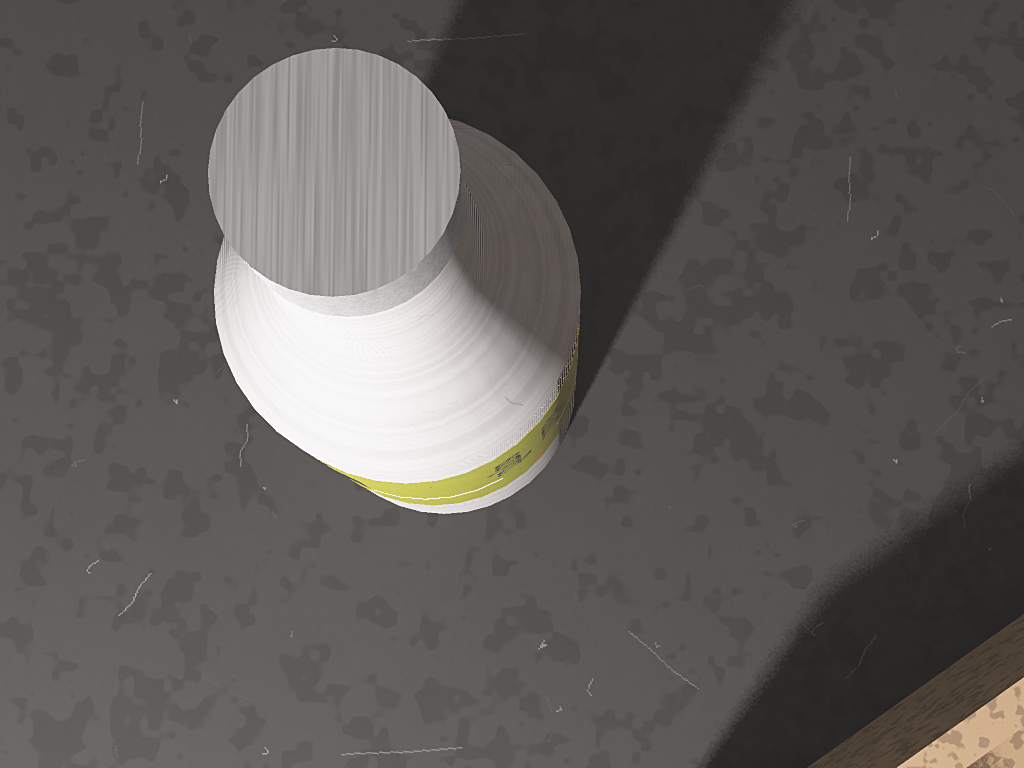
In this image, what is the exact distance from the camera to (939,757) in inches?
15.31

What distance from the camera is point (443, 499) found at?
413 millimetres

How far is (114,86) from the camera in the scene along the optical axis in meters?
0.484

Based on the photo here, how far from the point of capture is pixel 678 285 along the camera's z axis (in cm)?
47.5

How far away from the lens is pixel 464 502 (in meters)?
0.435

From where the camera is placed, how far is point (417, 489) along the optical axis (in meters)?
0.374

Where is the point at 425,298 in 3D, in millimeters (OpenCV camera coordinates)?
(-11, -11, 269)

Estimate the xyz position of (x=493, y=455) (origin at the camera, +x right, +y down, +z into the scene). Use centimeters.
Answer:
(-0.3, 1.2, 34.9)

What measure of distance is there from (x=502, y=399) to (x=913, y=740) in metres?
0.133

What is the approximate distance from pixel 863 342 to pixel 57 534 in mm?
190

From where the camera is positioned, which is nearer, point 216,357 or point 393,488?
point 393,488

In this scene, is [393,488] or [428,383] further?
[393,488]

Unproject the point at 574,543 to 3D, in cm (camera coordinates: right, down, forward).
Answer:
(1.4, 3.6, 47.0)

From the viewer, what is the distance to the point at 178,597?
0.471 metres

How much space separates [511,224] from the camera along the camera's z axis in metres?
0.310

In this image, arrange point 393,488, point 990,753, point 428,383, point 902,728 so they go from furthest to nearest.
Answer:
1. point 990,753
2. point 902,728
3. point 393,488
4. point 428,383

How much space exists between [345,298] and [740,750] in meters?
0.248

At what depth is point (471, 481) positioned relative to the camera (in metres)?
0.379

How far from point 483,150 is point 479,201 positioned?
1.04 inches

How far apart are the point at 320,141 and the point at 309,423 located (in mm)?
87

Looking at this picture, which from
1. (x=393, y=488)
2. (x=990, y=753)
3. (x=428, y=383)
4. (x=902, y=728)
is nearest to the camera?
(x=428, y=383)

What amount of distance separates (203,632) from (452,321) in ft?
0.649
